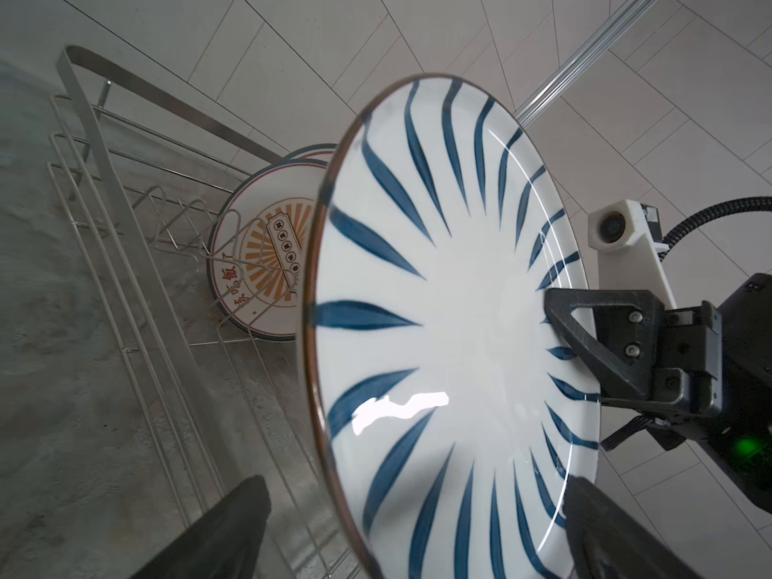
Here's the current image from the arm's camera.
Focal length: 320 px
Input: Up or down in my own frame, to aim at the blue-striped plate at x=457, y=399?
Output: up
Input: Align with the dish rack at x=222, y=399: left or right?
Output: left
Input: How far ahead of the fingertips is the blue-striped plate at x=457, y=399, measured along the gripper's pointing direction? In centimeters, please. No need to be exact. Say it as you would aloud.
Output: two centimetres
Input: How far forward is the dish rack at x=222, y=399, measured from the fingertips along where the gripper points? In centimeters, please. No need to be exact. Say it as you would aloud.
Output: sixteen centimetres
